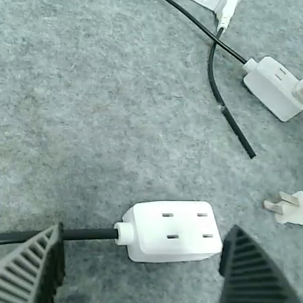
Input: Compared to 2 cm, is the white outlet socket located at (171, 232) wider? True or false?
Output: true
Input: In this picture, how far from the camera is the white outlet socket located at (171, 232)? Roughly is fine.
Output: approx. 18 cm
